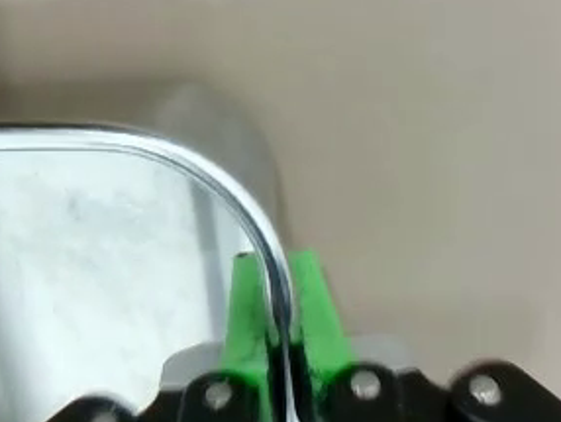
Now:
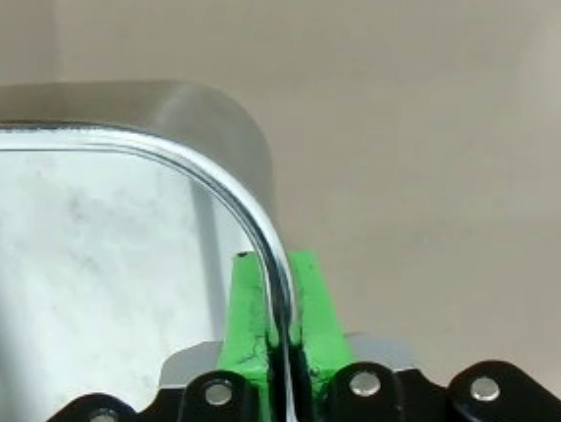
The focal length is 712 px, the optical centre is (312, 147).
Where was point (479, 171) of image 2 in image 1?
hidden
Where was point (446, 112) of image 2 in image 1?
[459, 352]
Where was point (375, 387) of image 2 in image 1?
on the gripper
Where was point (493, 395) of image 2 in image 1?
on the gripper
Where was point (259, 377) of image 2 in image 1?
on the gripper
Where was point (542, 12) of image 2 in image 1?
out of view
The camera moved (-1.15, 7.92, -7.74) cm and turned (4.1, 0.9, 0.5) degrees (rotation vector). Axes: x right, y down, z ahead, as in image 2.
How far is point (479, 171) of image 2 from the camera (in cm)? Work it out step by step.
Same point in image 1: hidden, so can't triangulate
Depth by eye ≈ 26.2 cm
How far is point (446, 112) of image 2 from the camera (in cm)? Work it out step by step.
Same point in image 1: (459, 352)
Lens distortion: too large to triangulate
Depth by eye ≈ 25.4 cm
